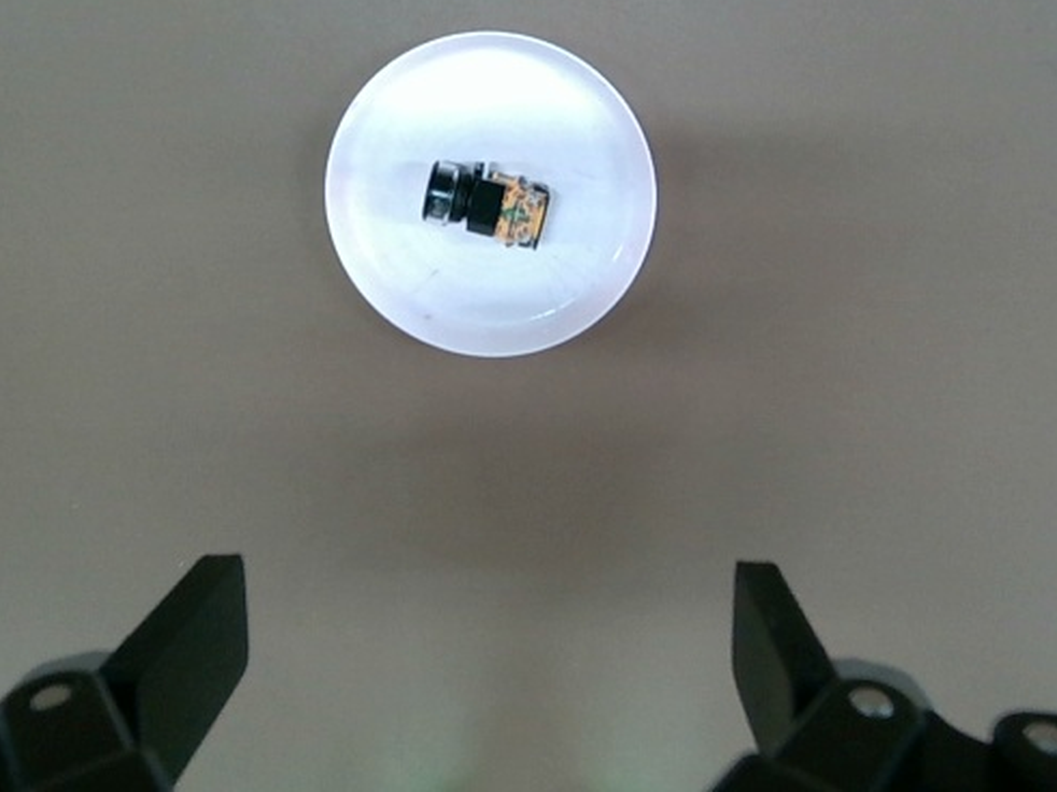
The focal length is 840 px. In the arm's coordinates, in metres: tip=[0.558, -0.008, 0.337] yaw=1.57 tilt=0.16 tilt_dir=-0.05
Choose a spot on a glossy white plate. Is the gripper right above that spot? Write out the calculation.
Glossy white plate: pixel (569, 298)
Going straight down, the gripper lands at: (530, 236)
Offset right in the image ~ 0.022 m
Offset up in the image ~ -0.043 m
Image right, in the arm's axes = (cos(yaw), sin(yaw)) = (cos(1.57), sin(1.57)) = (0.001, 1.000)
Image up, in the arm's axes = (-sin(yaw), cos(yaw)) = (-1.000, 0.001)
Move = offset right * image right + offset up * image up = 0.022 * (0.001, 1.000) + (-0.043) * (-1.000, 0.001) = (0.043, 0.022) m
Goal = tip + move = (0.558, -0.008) + (0.043, 0.022) = (0.601, 0.014) m
Distance to move = sqrt(0.043**2 + 0.022**2) = 0.048 m
Lined up (within 0.02 m)? 0.048 >= 0.02, so no
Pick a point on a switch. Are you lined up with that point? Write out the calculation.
Switch: pixel (487, 203)
Going straight down, the gripper lands at: (530, 236)
Offset right in the image ~ -0.022 m
Offset up in the image ~ 0.019 m
Image right, in the arm's axes = (cos(yaw), sin(yaw)) = (cos(1.57), sin(1.57)) = (0.001, 1.000)
Image up, in the arm's axes = (-sin(yaw), cos(yaw)) = (-1.000, 0.001)
Move = offset right * image right + offset up * image up = -0.022 * (0.001, 1.000) + 0.019 * (-1.000, 0.001) = (-0.019, -0.022) m
Goal = tip + move = (0.558, -0.008) + (-0.019, -0.022) = (0.539, -0.030) m
Distance to move = sqrt((-0.019)**2 + (-0.022)**2) = 0.029 m
Lined up (within 0.02 m)? 0.029 >= 0.02, so no
